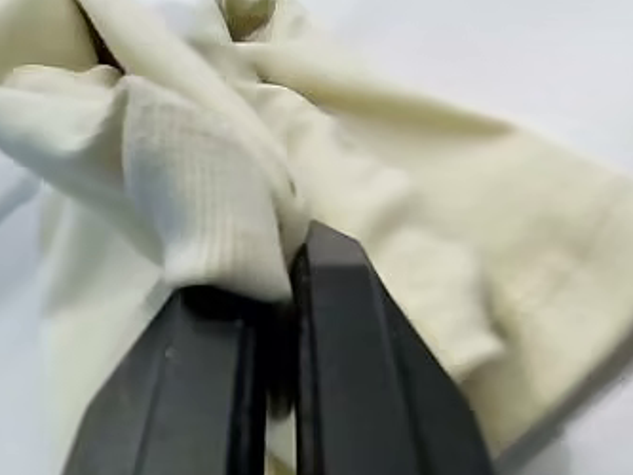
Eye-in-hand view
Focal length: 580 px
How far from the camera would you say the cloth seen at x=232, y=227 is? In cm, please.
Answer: It's 6.9 cm away.
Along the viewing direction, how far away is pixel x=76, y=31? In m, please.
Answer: The depth is 0.119 m.
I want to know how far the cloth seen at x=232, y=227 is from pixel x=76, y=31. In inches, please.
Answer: Just about 3.1 in.
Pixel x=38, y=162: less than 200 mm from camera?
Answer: Yep.
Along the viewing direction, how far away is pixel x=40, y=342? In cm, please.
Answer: The camera is 22.1 cm from pixel x=40, y=342.
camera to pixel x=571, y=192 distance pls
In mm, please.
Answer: Pixel x=571, y=192 sits about 131 mm away.
